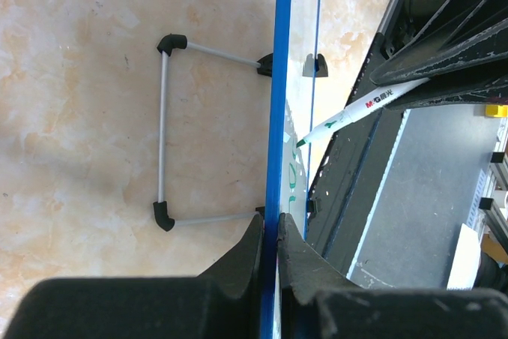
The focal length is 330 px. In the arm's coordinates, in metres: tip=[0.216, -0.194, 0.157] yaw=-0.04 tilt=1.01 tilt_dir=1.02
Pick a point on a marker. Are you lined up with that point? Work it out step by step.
Marker: pixel (384, 94)
Where the gripper would land if lowered straight down: (162, 197)
Gap right in the picture ~ 0.063 m
Gap up in the picture ~ 0.065 m
Picture right, in the arm's axes = (cos(yaw), sin(yaw)) = (cos(-0.04), sin(-0.04)) = (0.999, -0.040)
Picture up, in the arm's axes = (-sin(yaw), cos(yaw)) = (0.040, 0.999)
Move = gap right * picture right + gap up * picture up = 0.063 * (0.999, -0.040) + 0.065 * (0.040, 0.999) = (0.066, 0.062) m
New position = tip + move = (0.216, -0.194) + (0.066, 0.062) = (0.282, -0.132) m
Length of the move = sqrt(0.066**2 + 0.062**2) = 0.091 m
Lined up (within 0.02 m)? 0.091 >= 0.02, so no
